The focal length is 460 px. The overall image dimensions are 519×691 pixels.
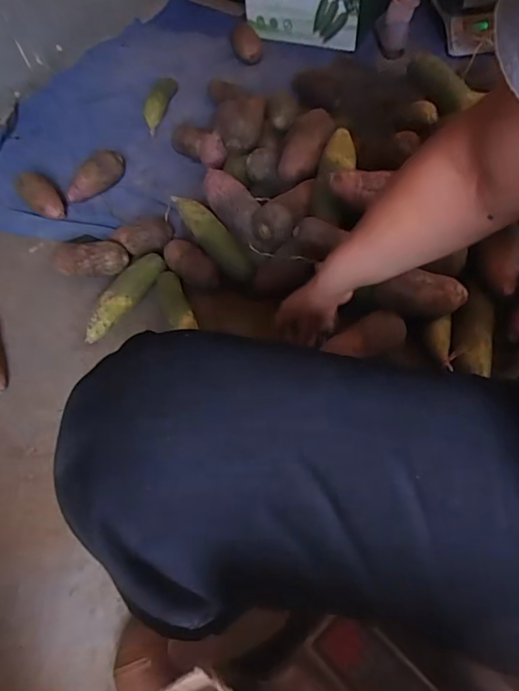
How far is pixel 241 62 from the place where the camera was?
54.49 inches

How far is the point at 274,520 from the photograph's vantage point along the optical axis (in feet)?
0.706

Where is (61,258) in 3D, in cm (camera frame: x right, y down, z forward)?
(-36.7, -16.1, 86.1)

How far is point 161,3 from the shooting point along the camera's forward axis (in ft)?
5.608

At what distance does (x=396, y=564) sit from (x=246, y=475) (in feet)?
0.350

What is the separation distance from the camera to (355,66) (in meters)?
1.342

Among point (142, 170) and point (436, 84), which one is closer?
point (436, 84)

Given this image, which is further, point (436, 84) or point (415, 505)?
point (436, 84)

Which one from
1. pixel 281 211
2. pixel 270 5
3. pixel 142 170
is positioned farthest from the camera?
pixel 270 5

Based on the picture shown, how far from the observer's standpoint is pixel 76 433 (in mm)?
214

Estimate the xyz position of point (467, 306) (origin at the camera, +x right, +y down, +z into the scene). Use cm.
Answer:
(32.8, -6.1, 73.2)

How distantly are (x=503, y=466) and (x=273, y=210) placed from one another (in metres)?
0.578

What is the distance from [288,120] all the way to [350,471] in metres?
0.940

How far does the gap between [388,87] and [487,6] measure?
40.7cm

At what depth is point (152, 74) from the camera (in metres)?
1.385

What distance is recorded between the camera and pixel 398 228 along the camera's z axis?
40.0 centimetres

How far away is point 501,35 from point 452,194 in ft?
0.461

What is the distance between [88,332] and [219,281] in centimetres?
24.3

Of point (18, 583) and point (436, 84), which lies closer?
point (18, 583)

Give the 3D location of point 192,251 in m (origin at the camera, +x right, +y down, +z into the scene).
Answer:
(-0.125, -0.174, 0.858)

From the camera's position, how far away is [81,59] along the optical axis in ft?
4.425

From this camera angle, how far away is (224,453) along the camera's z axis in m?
0.208

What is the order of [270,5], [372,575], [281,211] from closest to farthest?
1. [372,575]
2. [281,211]
3. [270,5]
